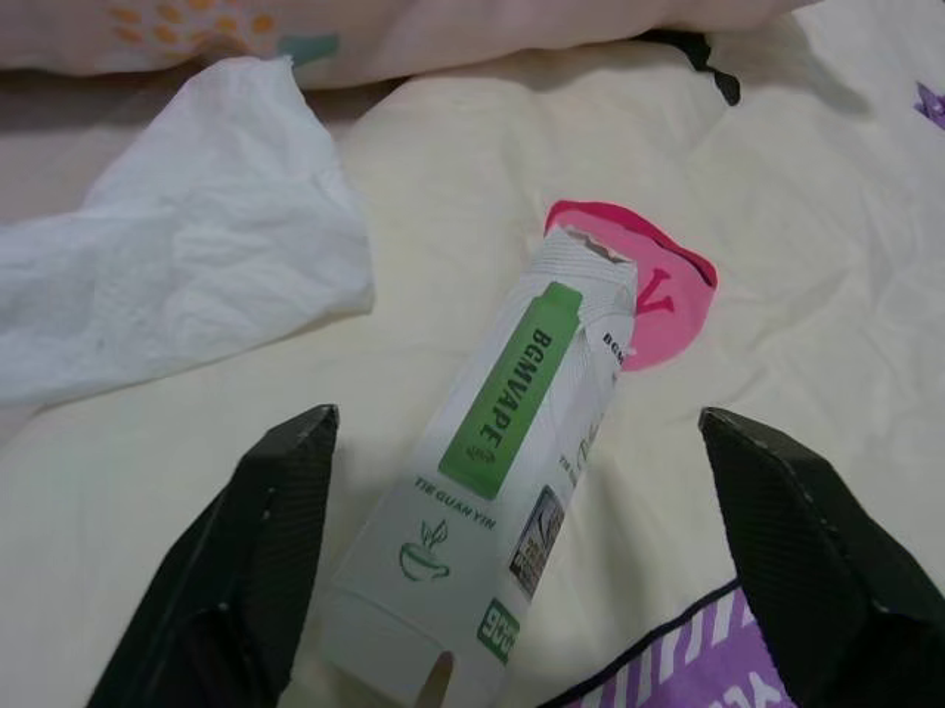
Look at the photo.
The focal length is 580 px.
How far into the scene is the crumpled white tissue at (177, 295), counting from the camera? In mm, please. Estimated at 149mm.
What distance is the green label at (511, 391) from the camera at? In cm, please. Maybe 16cm.
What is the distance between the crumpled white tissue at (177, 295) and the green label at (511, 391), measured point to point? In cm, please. Around 9cm, point to point.
